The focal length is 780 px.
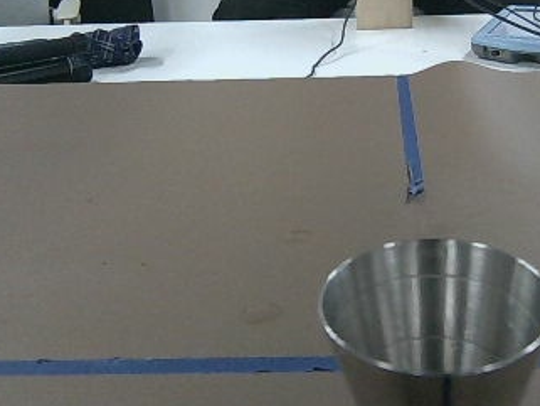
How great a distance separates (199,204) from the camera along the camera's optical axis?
47.7 cm

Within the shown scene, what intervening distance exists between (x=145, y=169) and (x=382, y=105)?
0.648ft

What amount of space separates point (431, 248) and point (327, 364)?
0.166 m

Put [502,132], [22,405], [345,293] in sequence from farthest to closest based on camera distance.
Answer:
[502,132] > [22,405] > [345,293]

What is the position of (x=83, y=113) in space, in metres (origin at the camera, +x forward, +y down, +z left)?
(0.643, -0.072, 0.149)

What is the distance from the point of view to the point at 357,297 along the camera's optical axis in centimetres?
17.2

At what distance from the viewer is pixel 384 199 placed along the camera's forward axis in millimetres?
463

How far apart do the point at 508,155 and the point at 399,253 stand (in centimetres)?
35.8

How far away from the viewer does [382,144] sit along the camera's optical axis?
21.34 inches

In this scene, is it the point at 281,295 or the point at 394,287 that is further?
the point at 281,295

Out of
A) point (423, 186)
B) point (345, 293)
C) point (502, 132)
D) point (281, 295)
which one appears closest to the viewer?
point (345, 293)

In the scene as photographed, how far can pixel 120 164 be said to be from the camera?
54.3 cm

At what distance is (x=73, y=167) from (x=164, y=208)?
10.1 cm

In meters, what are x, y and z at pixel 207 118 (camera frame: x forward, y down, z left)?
(0.615, -0.066, 0.048)

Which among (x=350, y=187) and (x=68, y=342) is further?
(x=350, y=187)

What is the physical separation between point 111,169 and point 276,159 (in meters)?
0.110

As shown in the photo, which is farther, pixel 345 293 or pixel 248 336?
pixel 248 336

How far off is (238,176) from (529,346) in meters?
0.376

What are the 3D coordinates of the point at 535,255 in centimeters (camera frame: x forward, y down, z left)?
(39.2, 2.7, -13.5)

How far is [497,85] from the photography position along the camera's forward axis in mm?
636

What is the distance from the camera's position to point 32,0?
2344 millimetres

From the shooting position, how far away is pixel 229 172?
51.7 cm

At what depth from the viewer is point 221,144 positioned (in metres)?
0.565
